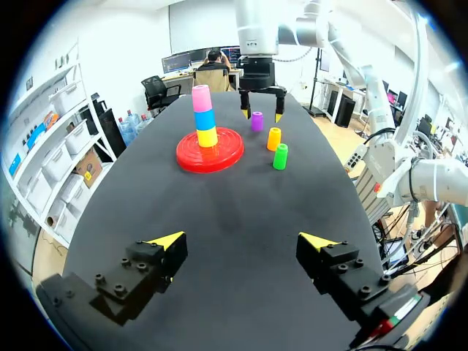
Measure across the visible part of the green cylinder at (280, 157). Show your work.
Physical span: about 5.5 cm
Edges: (278, 169), (283, 144)
Apparent span = sqrt((283 - 278)^2 + (169 - 144)^2) = 25 px
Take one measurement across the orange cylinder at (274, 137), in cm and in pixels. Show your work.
Physical span: about 6.1 cm
Edges: (272, 151), (276, 127)
Apparent span = sqrt((276 - 272)^2 + (151 - 127)^2) = 24 px
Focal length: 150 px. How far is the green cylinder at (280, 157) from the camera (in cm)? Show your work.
Depth = focal length * physical span / apparent span = 150 * 5.5 / 25 = 33.0 cm
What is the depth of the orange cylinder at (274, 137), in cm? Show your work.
Depth = focal length * physical span / apparent span = 150 * 6.1 / 24 = 38.1 cm
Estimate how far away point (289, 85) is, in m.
2.868
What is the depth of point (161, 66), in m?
2.475
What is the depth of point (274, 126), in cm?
48.2
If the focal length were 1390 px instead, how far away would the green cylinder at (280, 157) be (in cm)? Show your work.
Depth = focal length * physical span / apparent span = 1390 * 5.5 / 25 = 305.8 cm
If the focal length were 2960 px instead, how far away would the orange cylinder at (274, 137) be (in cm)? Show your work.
Depth = focal length * physical span / apparent span = 2960 * 6.1 / 24 = 752.3 cm
